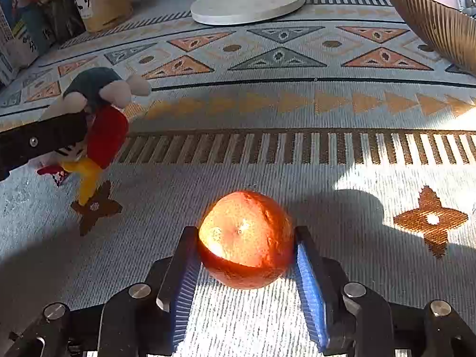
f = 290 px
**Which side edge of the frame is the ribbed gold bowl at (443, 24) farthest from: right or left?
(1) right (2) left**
2

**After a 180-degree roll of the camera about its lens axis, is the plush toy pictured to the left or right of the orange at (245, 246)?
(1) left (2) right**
2

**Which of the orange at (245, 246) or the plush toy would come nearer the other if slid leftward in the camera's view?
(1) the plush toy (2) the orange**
2

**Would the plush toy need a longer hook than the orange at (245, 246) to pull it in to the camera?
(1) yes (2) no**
1

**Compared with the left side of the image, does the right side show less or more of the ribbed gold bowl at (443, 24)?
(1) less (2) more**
2

